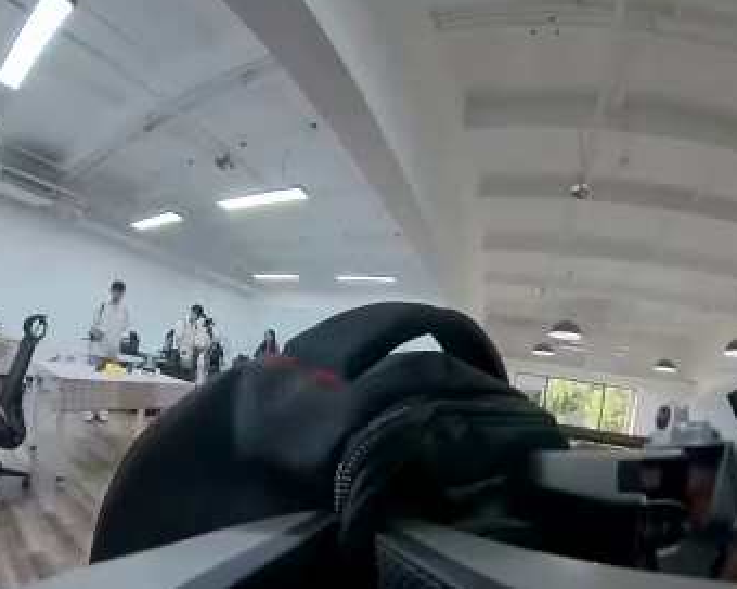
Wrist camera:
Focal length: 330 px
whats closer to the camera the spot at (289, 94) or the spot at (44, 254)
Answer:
The spot at (289, 94)
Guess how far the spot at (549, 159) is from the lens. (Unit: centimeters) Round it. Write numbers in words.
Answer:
Three hundred fifty-four centimetres
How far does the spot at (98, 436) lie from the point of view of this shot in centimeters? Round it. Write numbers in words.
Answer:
Two hundred forty-nine centimetres
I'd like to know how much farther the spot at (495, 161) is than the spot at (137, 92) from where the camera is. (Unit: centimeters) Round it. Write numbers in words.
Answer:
One hundred ten centimetres
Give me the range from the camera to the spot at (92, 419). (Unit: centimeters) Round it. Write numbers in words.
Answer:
Two hundred ninety-four centimetres
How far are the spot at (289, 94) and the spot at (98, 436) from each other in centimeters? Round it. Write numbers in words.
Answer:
Three hundred ninety-seven centimetres
